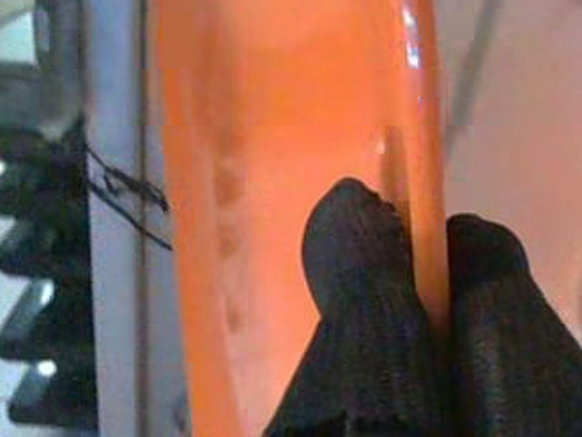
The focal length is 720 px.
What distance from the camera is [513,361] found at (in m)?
0.065

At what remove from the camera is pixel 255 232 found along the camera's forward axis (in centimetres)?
20.9

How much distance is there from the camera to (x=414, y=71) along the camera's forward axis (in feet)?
0.241

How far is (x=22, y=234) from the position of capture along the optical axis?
0.710 m

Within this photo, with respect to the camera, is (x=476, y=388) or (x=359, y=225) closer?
(x=476, y=388)

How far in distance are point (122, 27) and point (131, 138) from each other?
0.085m

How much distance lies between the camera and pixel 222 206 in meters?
0.235

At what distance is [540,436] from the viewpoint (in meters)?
0.059

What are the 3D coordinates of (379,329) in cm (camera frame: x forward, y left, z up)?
(6.8, -0.9, -1.1)

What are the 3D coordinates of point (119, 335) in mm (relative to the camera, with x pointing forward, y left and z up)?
(652, 152, -106)

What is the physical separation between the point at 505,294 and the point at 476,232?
14mm

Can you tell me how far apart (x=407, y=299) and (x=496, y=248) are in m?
0.015

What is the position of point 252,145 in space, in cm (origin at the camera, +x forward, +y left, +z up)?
(20.6, 1.1, 2.0)

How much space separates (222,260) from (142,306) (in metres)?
0.429

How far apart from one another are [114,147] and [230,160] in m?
0.361

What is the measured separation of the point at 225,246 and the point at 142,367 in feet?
1.584

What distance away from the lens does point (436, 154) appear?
7.5 cm

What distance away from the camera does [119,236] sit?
59.5 centimetres

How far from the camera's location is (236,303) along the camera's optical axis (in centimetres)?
22.7
